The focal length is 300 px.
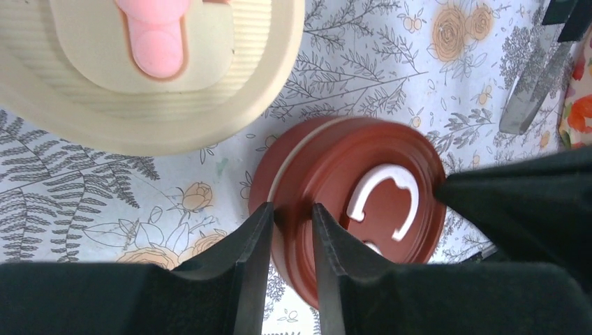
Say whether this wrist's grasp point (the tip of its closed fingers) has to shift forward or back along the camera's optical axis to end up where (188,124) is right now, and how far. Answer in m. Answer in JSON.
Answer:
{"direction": "back", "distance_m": 0.036}

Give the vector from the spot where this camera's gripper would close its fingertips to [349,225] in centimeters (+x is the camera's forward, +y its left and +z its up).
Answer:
(0.7, -2.9, -1.0)

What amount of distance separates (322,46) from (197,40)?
0.369 ft

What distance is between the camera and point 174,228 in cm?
18.0

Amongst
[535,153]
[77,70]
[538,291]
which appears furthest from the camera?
[535,153]

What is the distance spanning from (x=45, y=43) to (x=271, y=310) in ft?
0.675

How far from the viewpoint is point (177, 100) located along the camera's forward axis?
0.110m

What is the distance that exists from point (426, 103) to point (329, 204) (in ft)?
0.516

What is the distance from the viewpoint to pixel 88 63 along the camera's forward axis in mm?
94

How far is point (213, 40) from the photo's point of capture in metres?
0.108

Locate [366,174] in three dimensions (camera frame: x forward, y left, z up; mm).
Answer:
(156, -36, -2)

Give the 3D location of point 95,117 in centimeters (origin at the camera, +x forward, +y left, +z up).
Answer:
(9.9, 6.7, 1.8)

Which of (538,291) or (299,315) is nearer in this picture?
(538,291)

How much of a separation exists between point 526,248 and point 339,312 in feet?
0.466

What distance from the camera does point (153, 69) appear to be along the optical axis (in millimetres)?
101

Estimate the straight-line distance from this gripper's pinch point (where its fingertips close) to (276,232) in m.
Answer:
0.015

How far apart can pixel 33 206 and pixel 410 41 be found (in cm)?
26.2

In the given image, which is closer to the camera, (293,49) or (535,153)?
(293,49)

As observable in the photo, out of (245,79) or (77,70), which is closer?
(77,70)

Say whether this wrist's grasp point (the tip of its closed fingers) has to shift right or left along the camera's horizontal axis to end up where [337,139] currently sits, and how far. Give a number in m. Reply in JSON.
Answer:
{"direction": "right", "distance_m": 0.022}

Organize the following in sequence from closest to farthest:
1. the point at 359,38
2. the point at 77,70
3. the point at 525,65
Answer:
the point at 77,70
the point at 359,38
the point at 525,65

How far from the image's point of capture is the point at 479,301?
1.22 inches

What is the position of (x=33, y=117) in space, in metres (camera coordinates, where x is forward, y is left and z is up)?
(0.089, 0.079, 0.016)

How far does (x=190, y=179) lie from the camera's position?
178 mm

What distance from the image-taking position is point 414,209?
0.175 meters

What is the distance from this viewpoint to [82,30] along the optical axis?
92mm

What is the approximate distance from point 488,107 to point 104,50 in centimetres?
31.9
